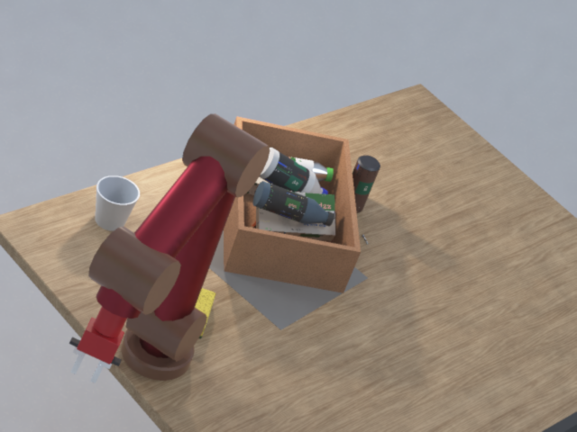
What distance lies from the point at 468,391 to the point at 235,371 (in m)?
0.491

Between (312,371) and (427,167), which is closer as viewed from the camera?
(312,371)

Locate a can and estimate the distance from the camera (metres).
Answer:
(364, 179), 3.330 metres

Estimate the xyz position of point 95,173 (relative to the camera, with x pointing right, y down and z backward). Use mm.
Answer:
(-597, -132, -4663)

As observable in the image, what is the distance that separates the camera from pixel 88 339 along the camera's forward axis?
2524mm

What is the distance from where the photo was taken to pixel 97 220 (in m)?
3.123

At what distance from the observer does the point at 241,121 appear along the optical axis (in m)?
3.333

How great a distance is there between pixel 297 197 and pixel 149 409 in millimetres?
606

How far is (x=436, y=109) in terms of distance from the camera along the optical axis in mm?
3814

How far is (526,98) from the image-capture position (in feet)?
18.695

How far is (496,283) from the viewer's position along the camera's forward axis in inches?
132.04

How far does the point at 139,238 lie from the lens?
2.500 metres

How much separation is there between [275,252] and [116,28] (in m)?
2.377

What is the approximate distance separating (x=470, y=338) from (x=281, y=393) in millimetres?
490

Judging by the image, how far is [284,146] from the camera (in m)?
3.388

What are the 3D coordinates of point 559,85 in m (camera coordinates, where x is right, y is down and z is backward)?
(1.047, -0.507, -5.839)

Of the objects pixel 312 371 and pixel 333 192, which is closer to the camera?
pixel 312 371

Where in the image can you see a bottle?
(290, 205)

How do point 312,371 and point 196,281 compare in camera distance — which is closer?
point 196,281
